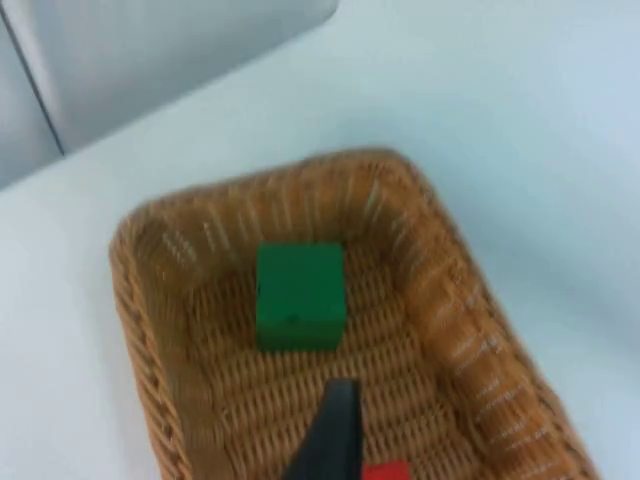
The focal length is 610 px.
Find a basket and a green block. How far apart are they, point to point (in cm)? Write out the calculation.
Basket: at (458, 404), depth ≈ 36.3 cm
Green block: at (301, 310), depth ≈ 33.5 cm
Difference in the image plane ≈ 10.8 cm
Depth difference = 36.3 - 33.5 = 2.8 cm
Distance = sqrt(difference in the image plane^2 + depth difference^2) = sqrt(10.8^2 + 2.8^2) = 11.2 cm
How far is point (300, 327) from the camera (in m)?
0.340
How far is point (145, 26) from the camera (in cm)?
45.1
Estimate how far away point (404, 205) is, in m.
0.389
